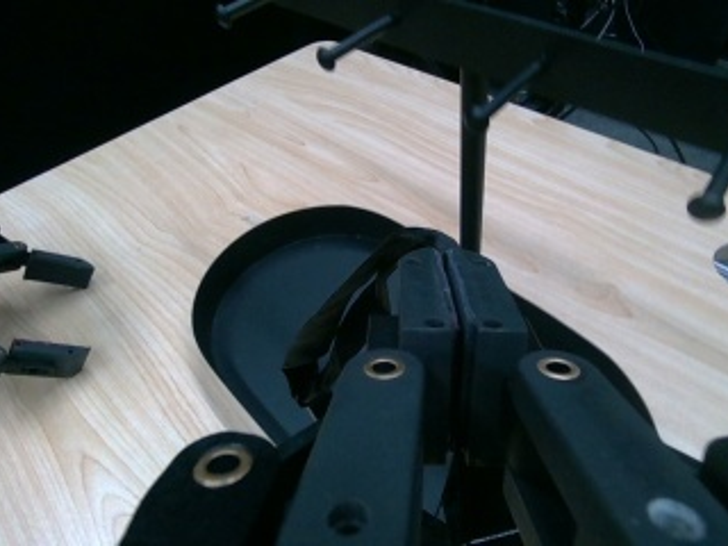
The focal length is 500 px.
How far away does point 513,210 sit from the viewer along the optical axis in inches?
15.00

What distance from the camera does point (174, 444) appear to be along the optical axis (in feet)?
0.949

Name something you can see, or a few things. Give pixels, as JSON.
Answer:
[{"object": "black strap", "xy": [333, 310]}]

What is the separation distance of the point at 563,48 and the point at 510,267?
0.665 feet

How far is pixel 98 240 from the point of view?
1.391 ft

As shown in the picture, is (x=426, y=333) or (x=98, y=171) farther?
(x=98, y=171)

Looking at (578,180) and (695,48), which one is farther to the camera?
(695,48)

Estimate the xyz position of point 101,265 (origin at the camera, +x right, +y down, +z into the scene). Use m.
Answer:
(-0.205, -0.006, 0.403)

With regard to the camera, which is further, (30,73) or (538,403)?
(30,73)

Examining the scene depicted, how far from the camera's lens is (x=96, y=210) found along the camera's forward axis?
454 mm

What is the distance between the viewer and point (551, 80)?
16.6cm

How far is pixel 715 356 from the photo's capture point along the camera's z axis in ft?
0.901

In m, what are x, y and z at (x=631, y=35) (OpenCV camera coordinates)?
(0.893, -0.795, 1.577)

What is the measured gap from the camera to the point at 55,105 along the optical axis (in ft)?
3.045

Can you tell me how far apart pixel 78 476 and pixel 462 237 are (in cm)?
25.0

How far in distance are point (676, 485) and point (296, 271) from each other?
1.075 feet

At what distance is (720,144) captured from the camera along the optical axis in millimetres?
140
